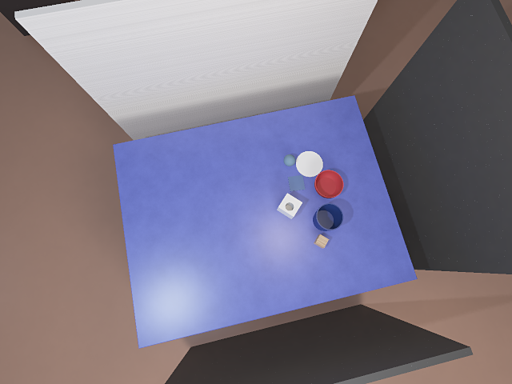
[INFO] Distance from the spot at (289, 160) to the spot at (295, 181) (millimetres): 80
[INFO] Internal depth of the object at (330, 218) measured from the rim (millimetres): 83
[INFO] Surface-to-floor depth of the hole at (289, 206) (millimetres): 44
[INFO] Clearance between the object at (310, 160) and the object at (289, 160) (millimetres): 10
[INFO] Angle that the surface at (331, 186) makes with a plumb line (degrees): 88
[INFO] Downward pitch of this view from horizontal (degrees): 77
